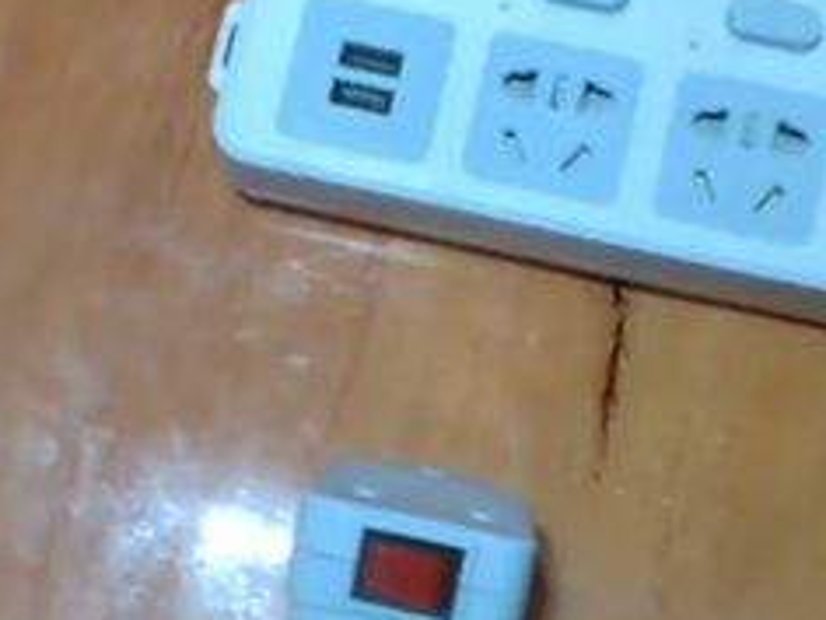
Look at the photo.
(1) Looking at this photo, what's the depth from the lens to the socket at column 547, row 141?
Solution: Roughly 343 millimetres.
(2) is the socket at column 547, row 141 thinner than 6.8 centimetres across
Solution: Yes.
